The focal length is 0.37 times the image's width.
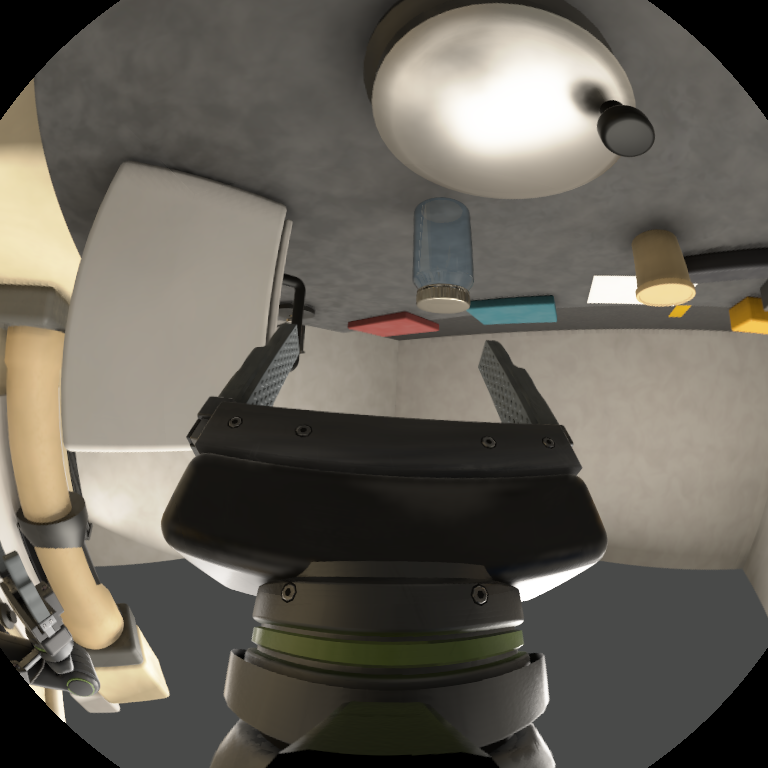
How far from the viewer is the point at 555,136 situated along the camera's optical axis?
0.11 m

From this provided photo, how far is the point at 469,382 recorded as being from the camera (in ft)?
15.72

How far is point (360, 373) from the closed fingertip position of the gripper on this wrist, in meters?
5.04

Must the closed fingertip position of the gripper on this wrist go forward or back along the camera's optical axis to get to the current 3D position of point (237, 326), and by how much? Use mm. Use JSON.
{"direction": "forward", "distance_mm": 117}

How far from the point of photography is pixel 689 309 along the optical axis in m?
1.69

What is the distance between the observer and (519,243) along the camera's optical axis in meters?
0.38

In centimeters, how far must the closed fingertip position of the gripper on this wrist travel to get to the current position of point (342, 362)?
476.5

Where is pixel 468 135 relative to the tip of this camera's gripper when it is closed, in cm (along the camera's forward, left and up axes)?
(-3.6, -5.1, 13.9)

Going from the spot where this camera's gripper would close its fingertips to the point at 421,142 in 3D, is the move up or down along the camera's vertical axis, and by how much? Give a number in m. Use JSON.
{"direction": "up", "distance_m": 0.141}

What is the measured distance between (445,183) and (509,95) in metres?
0.10

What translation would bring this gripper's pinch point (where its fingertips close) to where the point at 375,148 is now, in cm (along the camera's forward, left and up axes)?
(5.2, 1.3, 21.6)

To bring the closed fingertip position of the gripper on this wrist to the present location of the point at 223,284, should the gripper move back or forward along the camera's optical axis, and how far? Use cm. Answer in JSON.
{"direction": "forward", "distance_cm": 9.9}

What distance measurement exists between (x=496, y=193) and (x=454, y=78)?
0.12m

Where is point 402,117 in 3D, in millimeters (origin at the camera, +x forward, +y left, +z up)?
(117, -11, 164)

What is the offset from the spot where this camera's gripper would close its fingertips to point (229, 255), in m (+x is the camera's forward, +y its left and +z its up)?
(0.100, 0.180, 0.123)

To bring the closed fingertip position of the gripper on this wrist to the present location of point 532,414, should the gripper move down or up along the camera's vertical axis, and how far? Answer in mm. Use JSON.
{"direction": "down", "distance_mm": 35}

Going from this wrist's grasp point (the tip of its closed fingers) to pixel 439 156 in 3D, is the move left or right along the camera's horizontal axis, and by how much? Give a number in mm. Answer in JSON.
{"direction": "right", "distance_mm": 35}

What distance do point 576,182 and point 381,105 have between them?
0.15 meters

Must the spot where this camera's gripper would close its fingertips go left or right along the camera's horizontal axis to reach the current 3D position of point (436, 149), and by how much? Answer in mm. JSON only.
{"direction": "right", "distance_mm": 32}

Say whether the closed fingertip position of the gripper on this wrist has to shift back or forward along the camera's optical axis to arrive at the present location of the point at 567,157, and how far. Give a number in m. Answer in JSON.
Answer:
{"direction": "back", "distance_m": 0.042}
